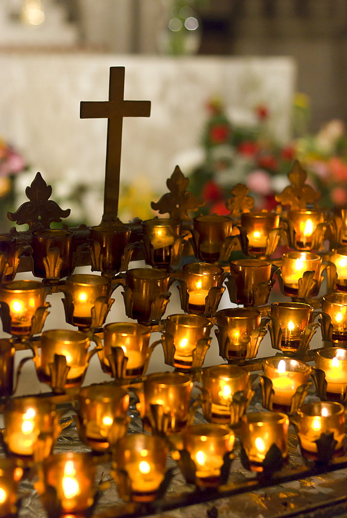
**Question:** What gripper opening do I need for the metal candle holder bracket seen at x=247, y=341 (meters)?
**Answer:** 0.059 m.

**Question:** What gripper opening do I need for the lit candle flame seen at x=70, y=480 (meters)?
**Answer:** 0.014 m.

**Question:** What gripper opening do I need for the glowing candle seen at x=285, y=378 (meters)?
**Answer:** 0.056 m.

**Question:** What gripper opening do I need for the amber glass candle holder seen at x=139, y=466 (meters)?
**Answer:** 0.052 m.

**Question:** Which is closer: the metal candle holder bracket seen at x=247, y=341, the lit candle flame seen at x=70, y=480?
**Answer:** The lit candle flame.

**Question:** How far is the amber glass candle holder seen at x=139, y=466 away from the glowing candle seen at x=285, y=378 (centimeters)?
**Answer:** 22.9 cm.

